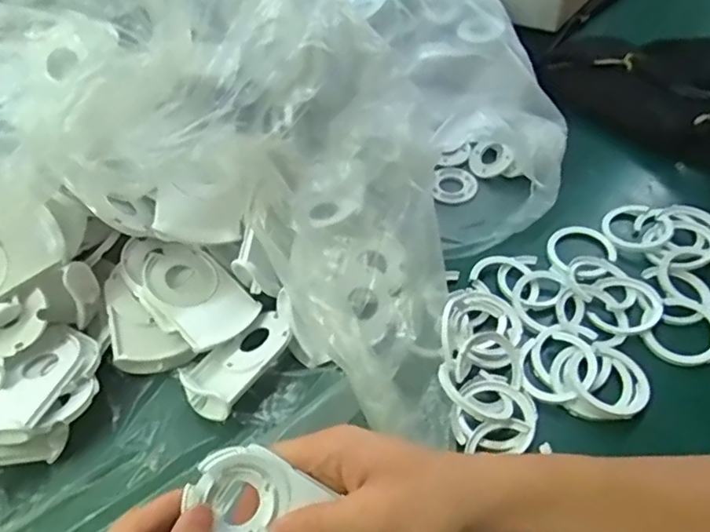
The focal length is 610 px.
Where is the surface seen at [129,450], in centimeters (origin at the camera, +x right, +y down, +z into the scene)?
(-14.3, 11.8, 38.4)

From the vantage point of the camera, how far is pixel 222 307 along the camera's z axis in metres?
0.428

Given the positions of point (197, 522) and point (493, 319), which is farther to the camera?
point (493, 319)

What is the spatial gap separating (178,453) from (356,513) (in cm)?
14.4

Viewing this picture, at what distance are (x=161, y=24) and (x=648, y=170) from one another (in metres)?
0.435

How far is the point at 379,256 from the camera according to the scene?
0.458m

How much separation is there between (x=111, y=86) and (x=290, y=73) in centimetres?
13.3

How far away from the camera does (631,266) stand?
18.54 inches

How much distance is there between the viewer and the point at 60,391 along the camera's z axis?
37.5 cm

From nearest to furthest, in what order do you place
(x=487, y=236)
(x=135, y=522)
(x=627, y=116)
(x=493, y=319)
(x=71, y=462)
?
1. (x=135, y=522)
2. (x=71, y=462)
3. (x=493, y=319)
4. (x=487, y=236)
5. (x=627, y=116)

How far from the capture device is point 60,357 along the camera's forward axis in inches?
15.74

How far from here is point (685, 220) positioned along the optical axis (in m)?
0.485

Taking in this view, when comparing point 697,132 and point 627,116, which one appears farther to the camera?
point 627,116

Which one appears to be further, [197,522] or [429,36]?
[429,36]

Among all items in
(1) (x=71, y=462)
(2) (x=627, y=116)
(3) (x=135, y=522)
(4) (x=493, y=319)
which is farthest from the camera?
(2) (x=627, y=116)

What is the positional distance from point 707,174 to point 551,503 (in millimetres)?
373

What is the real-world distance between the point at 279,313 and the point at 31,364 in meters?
0.167

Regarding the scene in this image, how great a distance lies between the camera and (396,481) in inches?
11.62

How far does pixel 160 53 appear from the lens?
0.394 meters

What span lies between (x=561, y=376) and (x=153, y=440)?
0.269 metres

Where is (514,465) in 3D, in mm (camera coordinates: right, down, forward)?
(80, 101, 307)

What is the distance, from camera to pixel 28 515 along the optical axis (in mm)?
361

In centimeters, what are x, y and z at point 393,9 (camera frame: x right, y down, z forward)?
(3.7, -24.3, 57.3)
